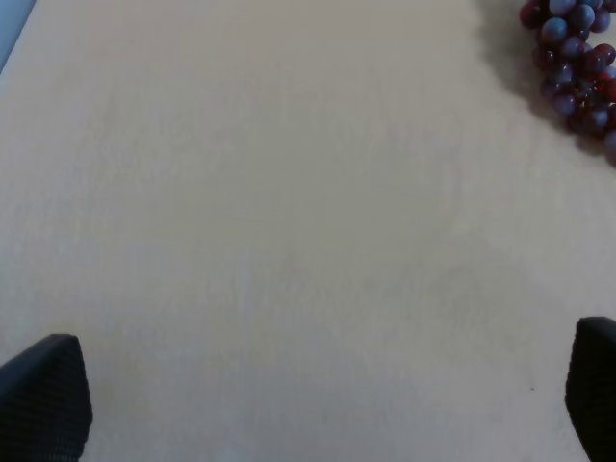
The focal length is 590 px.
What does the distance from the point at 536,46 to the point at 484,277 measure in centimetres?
22.7

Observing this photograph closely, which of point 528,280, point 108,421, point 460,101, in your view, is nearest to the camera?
point 108,421

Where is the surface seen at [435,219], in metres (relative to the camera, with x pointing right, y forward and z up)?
(0.088, 0.414, 0.009)

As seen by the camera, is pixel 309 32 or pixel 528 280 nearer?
pixel 528 280

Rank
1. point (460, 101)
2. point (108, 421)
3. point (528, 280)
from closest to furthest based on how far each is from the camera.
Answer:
point (108, 421) → point (528, 280) → point (460, 101)

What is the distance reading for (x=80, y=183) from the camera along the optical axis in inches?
16.24

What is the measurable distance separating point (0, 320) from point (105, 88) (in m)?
0.191

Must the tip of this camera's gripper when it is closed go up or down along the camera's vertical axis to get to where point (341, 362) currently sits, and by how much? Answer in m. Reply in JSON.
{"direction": "down", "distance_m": 0.052}

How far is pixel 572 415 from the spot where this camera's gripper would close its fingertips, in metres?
0.050

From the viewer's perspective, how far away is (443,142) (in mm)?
447

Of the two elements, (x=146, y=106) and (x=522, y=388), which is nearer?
(x=522, y=388)

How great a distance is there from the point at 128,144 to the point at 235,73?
0.340 feet

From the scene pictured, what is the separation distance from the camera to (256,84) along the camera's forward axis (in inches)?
18.30

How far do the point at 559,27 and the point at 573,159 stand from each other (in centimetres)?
9.8

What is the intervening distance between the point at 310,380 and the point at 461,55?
0.989ft

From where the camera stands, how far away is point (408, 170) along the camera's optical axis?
433mm

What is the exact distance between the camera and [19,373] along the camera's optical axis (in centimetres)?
9.9

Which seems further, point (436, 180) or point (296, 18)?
point (296, 18)

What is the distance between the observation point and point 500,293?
389mm

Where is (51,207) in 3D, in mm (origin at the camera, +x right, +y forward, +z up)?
(-176, 402, 17)

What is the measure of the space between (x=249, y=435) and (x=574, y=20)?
0.374 m

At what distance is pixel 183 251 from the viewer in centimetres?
39.1

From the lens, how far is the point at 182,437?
335 mm

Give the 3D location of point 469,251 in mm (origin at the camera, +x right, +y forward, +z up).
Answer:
(108, 403, -13)

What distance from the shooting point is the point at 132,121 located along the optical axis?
1.446 feet

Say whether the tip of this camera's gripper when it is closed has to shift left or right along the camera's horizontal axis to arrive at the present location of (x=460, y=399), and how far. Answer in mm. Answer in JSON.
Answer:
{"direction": "right", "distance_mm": 86}

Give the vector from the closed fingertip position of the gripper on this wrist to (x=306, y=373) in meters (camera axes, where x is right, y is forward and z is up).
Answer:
(-0.006, 0.237, -0.058)
